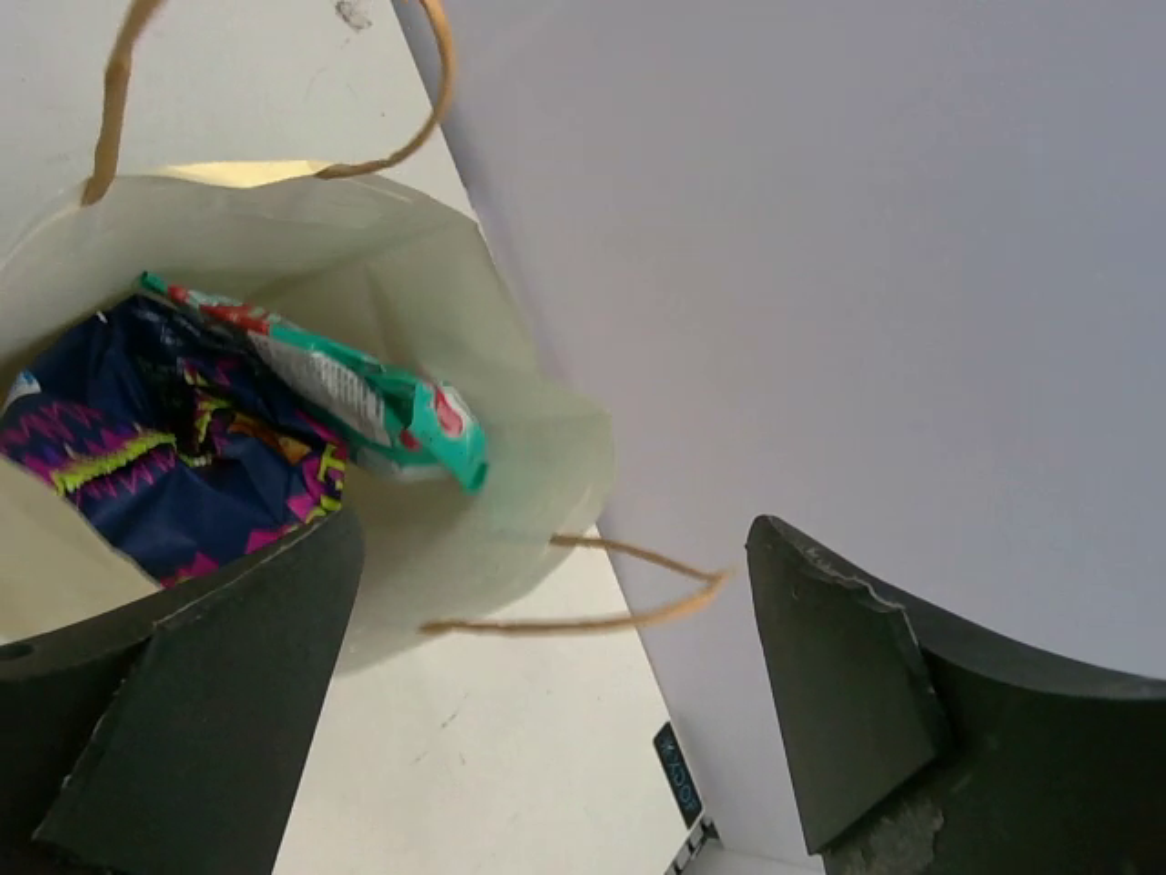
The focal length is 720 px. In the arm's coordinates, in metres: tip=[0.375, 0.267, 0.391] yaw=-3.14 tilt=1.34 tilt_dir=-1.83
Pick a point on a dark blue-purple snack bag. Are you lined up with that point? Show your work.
Dark blue-purple snack bag: at (155, 478)
Spot straight below the gripper: (83, 626)
Gap right in the image ≈ -0.033 m, after correcting for the viewing angle (in raw pixels, the point is right of the landing spot)
Gap up in the image ≈ 0.036 m
Image right, in the arm's axes = (cos(yaw), sin(yaw)) = (cos(-3.14), sin(-3.14)) = (-1.000, -0.002)
Image up, in the arm's axes = (-sin(yaw), cos(yaw)) = (0.002, -1.000)
Move = gap right × image right + gap up × image up = -0.033 × (-1.000, -0.002) + 0.036 × (0.002, -1.000) = (0.033, -0.036) m
Target = tip + move = (0.375, 0.267) + (0.033, -0.036) = (0.408, 0.231) m
Distance to move = √(0.033² + (-0.036)²) = 0.049 m
Lined up (within 0.02 m)? 0.049 ≥ 0.02, so no
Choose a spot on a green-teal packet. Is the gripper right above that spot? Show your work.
Green-teal packet: at (372, 401)
Spot straight below the gripper: (83, 626)
Gap right in the image ≈ 0.043 m
Gap up in the image ≈ 0.088 m
Image right, in the arm's axes = (cos(yaw), sin(yaw)) = (cos(-3.14), sin(-3.14)) = (-1.000, -0.002)
Image up, in the arm's axes = (-sin(yaw), cos(yaw)) = (0.002, -1.000)
Move = gap right × image right + gap up × image up = 0.043 × (-1.000, -0.002) + 0.088 × (0.002, -1.000) = (-0.043, -0.088) m
Target = tip + move = (0.375, 0.267) + (-0.043, -0.088) = (0.332, 0.179) m
Distance to move = √((-0.043)² + (-0.088)²) = 0.098 m
Lined up (within 0.02 m)? 0.098 ≥ 0.02, so no
